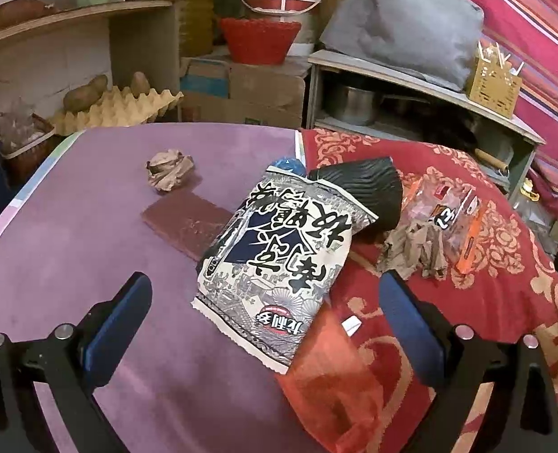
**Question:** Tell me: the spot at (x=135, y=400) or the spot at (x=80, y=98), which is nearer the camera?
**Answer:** The spot at (x=135, y=400).

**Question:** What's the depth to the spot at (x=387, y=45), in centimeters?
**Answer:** Roughly 65.0 cm.

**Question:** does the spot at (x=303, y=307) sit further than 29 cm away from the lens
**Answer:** No.

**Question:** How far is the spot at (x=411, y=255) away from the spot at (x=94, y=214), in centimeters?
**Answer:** Roughly 29.8 cm.

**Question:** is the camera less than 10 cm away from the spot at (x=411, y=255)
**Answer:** No.

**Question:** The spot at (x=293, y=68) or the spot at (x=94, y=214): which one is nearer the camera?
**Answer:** The spot at (x=94, y=214).

